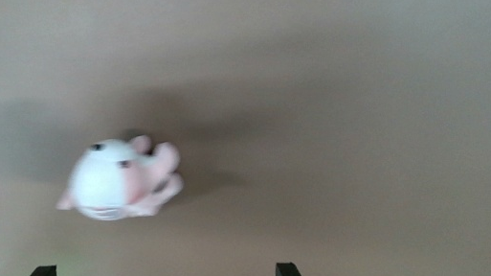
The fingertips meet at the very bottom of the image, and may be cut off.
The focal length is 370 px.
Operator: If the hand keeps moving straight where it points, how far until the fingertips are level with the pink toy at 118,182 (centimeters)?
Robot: roughly 32.1cm
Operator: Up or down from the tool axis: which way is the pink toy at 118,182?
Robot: down
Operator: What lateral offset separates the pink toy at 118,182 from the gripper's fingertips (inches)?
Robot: 3.3in to the left
